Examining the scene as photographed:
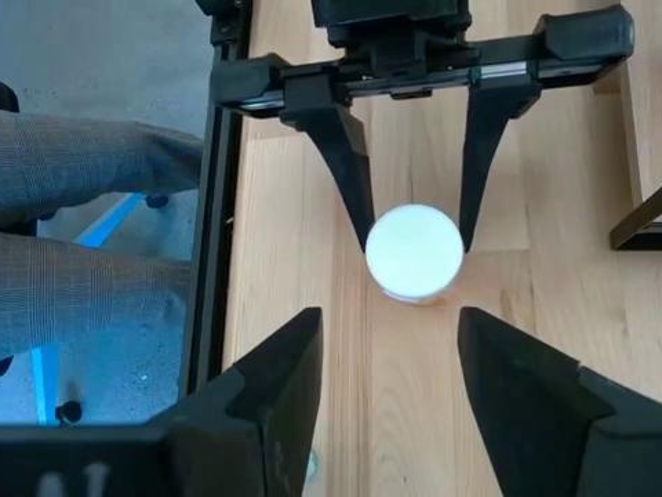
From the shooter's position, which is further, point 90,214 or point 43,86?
point 43,86

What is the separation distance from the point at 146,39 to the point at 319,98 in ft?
5.389

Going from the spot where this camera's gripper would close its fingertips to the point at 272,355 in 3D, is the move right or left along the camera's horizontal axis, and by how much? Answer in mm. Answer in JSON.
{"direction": "left", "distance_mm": 25}

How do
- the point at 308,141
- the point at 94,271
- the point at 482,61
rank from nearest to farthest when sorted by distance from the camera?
the point at 482,61
the point at 308,141
the point at 94,271

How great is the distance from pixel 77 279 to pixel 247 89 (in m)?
0.576

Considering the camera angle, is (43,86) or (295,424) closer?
(295,424)

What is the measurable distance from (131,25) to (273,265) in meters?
1.671

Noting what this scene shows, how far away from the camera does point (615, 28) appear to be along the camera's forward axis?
0.546ft

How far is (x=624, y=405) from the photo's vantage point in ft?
0.191

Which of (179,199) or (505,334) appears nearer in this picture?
(505,334)

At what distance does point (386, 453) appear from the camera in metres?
0.252

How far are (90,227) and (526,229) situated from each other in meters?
1.300

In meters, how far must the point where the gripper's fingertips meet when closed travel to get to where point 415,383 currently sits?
0.163

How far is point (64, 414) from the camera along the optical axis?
1.195m

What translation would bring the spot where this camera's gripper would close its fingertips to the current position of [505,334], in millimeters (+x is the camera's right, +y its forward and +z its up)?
(18, -24, 2)

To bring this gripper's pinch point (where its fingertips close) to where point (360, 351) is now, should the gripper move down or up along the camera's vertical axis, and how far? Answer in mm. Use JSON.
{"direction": "down", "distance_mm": 43}

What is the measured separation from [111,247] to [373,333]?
128.2 cm

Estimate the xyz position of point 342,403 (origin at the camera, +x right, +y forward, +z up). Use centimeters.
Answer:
(0.7, 26.5, -9.2)

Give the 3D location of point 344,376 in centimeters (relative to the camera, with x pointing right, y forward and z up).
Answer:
(0.8, 26.9, -7.6)

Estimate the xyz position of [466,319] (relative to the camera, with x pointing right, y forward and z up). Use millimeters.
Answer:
(32, 106, -17)

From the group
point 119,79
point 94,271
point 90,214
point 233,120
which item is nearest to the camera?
point 233,120

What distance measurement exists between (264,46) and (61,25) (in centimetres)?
178.1

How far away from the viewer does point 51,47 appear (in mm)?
1681

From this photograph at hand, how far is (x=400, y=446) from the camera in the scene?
25.1 centimetres

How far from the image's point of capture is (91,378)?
1246 millimetres

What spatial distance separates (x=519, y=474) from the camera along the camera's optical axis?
0.080 meters

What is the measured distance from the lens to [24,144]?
0.662 meters
